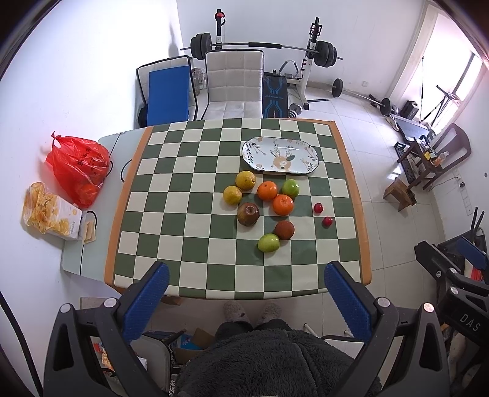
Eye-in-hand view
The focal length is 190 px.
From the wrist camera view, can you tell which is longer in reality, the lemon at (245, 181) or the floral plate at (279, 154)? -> the floral plate
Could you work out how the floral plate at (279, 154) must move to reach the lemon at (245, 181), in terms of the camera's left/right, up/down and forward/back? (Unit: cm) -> 11.9cm to the left, then 11.0cm down, then 9.6cm back
